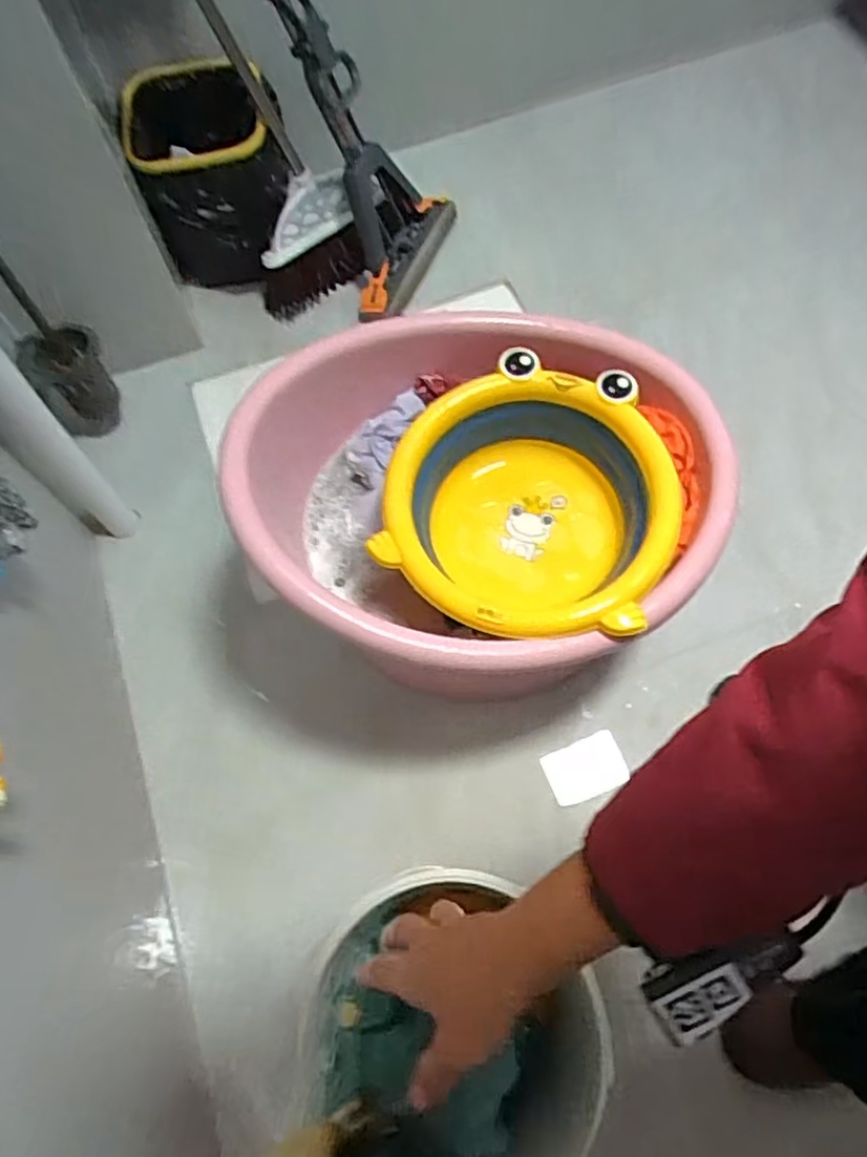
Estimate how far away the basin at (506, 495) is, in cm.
74.9
